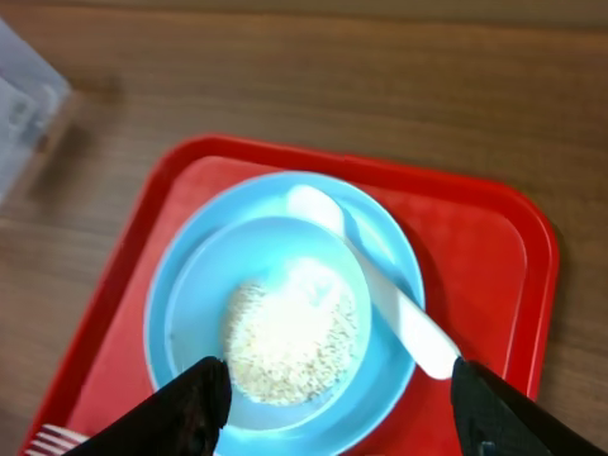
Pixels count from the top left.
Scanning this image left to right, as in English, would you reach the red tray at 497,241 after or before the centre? After.
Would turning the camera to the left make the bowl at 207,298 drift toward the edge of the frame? No.
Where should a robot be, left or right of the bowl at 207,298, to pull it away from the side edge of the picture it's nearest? Right.
